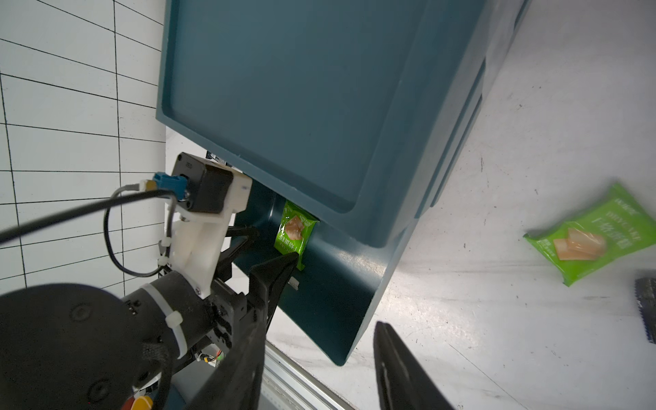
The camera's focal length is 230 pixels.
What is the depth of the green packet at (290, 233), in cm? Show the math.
Physical span ≈ 4.6 cm
Opposite edges: (278, 230), (308, 239)
Apparent span = √((308 - 278)² + (239 - 230)²) = 31 px
Depth = focal length · physical span / apparent span = 230 · 4.6 / 31 = 34.1 cm
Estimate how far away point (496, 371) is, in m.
0.26
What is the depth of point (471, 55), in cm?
7.8
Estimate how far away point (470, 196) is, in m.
0.26
